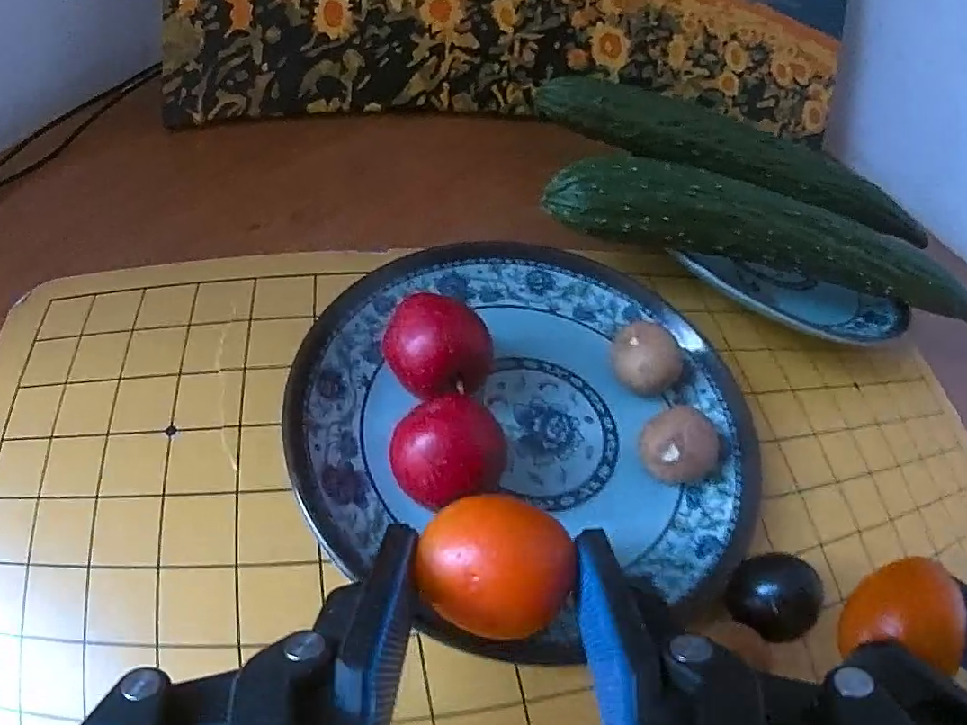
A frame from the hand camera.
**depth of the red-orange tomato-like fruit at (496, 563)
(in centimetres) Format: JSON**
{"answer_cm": 10.5}

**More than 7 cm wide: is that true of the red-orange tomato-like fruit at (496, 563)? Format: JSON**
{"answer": false}

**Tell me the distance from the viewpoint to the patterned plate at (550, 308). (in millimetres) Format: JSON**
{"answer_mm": 203}

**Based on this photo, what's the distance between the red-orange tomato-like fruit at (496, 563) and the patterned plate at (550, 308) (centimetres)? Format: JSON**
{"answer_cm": 12.0}

